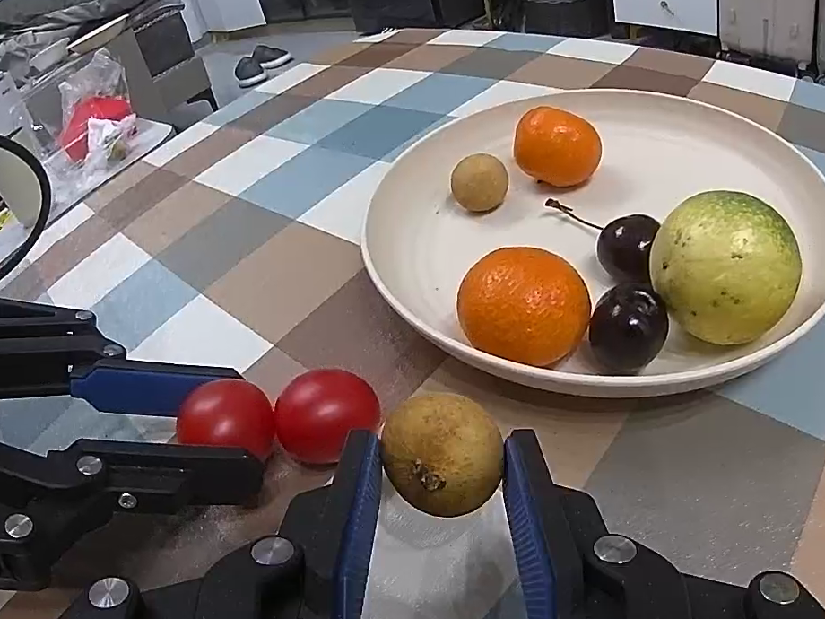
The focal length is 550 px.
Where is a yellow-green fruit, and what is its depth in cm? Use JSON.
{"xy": [440, 439], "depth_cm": 11.1}
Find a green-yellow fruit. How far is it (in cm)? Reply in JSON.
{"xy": [725, 261], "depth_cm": 13.6}
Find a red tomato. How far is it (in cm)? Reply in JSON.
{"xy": [325, 403], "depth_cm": 15.4}
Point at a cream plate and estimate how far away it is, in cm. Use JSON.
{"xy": [664, 147], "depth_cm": 24.4}
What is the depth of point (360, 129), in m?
0.34
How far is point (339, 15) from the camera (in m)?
2.23
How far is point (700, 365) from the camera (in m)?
0.15
